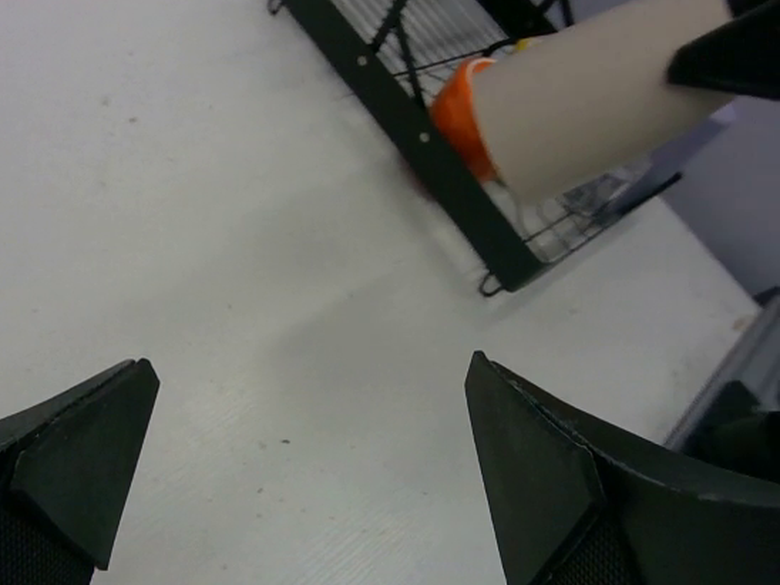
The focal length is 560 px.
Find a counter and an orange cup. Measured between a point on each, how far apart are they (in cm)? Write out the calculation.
Counter: pixel (225, 244), depth ~ 43.5 cm
Orange cup: pixel (460, 101), depth ~ 45.7 cm
Offset in the image plane ~ 22.4 cm
Depth offset = 45.7 - 43.5 = 2.2 cm
Total distance = sqrt(offset in the image plane**2 + depth offset**2) = sqrt(22.4**2 + 2.2**2) = 22.5 cm
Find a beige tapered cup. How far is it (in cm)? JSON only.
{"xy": [595, 101], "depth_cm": 24.0}
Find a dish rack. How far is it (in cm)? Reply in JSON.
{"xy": [439, 158], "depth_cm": 48.0}
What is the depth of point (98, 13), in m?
0.49
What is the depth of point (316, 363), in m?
0.42
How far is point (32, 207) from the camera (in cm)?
39.1
